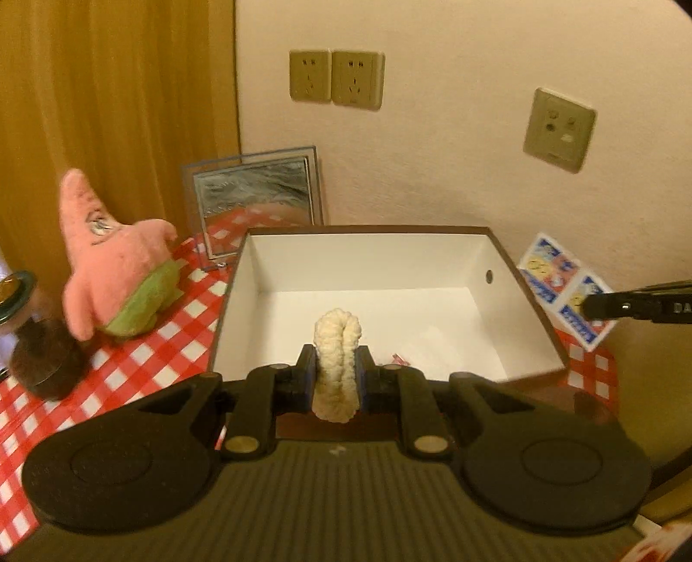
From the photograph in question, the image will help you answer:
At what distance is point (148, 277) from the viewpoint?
0.375 m

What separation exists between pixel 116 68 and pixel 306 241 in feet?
1.319

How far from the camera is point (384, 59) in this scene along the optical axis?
1.247 ft

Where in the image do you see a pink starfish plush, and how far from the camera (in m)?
(116, 268), 0.338 m

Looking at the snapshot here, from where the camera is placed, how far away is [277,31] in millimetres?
428

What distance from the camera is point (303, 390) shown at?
0.308ft

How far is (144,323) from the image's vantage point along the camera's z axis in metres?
0.388

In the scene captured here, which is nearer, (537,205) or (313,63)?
(537,205)

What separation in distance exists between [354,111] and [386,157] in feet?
0.292

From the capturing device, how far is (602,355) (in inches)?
15.12

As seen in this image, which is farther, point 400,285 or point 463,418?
point 400,285

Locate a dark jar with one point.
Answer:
(39, 363)

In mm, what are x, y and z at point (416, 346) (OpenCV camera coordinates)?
(104, 96, 412)

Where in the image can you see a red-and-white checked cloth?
(129, 368)

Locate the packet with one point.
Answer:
[562,289]

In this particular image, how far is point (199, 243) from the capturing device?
492 mm

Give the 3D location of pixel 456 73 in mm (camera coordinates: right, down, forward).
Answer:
(154, -263, 342)

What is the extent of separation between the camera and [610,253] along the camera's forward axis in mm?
336

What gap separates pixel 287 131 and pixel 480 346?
48.0 cm

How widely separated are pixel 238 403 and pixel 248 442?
0.017 m

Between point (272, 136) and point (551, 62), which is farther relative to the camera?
point (272, 136)
